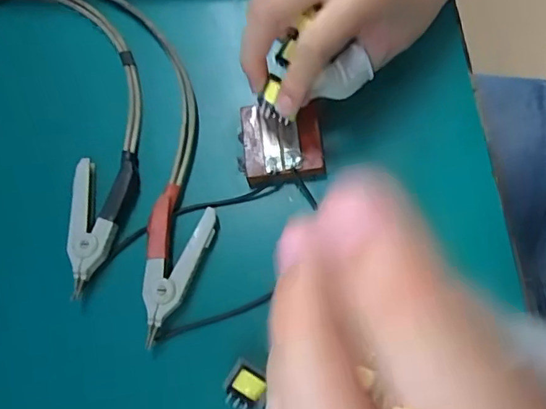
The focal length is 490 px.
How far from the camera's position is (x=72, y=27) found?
36.9 centimetres

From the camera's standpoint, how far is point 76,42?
37.0 centimetres

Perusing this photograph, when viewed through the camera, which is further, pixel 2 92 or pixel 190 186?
pixel 2 92

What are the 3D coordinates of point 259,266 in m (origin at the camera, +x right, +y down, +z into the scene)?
(-0.008, 0.038, 0.298)

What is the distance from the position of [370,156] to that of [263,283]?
0.346 feet

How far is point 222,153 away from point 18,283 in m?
0.20

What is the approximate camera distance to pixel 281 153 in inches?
12.10

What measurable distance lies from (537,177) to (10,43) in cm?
42.5

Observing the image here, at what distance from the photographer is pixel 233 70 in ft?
1.12

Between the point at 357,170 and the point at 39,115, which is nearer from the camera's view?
the point at 357,170

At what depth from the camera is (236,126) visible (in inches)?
13.00

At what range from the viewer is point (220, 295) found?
0.29 m

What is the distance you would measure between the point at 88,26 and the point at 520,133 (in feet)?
1.18

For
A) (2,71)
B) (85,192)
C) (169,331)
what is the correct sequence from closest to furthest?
(169,331) → (85,192) → (2,71)

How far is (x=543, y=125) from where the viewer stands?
42.1 cm

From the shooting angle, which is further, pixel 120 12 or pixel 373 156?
pixel 120 12

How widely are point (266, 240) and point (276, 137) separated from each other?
2.55 inches

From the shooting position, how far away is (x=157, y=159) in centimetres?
38.0

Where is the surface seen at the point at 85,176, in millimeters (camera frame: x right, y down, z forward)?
(-117, -17, 321)

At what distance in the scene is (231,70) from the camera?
343 millimetres

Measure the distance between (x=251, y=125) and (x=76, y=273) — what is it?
137 millimetres

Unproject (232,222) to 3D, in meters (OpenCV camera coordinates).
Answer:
(-0.025, 0.012, 0.308)

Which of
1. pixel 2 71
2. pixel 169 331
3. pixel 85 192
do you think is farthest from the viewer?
pixel 2 71
